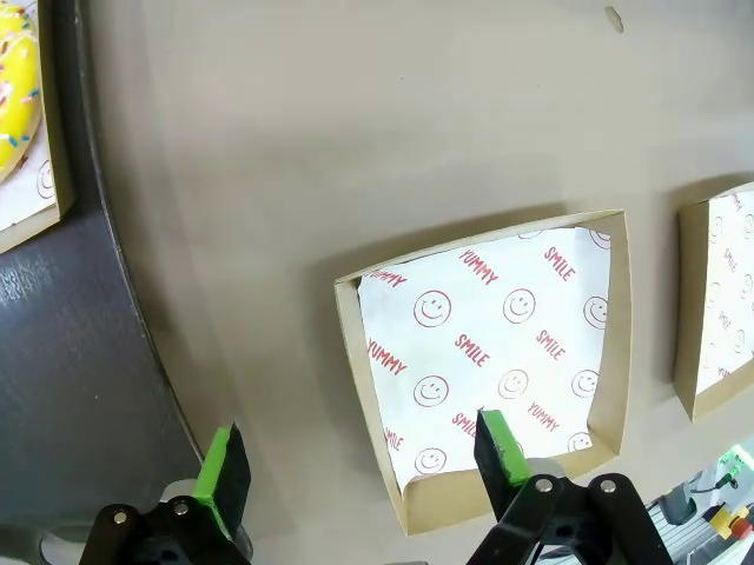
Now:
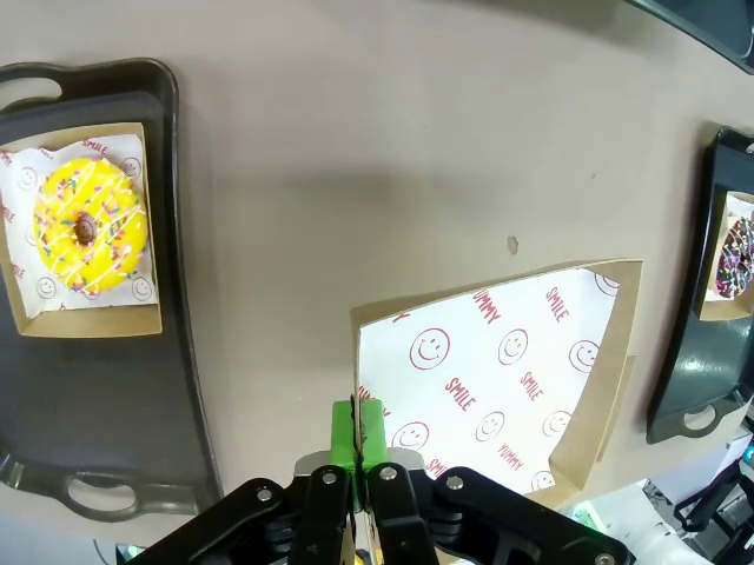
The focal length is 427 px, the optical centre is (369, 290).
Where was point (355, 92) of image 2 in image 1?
out of view
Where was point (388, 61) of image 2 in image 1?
out of view
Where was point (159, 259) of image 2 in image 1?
[69, 120]
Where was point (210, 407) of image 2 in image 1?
[194, 380]
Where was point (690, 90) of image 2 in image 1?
out of view
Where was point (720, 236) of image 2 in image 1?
out of view
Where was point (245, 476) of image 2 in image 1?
hidden
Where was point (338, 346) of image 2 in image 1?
[395, 212]
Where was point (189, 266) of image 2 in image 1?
[118, 126]
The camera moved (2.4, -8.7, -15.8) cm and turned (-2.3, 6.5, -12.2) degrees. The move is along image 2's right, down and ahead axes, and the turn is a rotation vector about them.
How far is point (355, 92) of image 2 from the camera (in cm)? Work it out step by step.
Same point in image 1: out of view, so can't triangulate
Depth ≈ 28.2 cm
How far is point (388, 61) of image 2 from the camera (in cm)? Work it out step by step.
Same point in image 1: out of view, so can't triangulate
Depth ≈ 27.8 cm
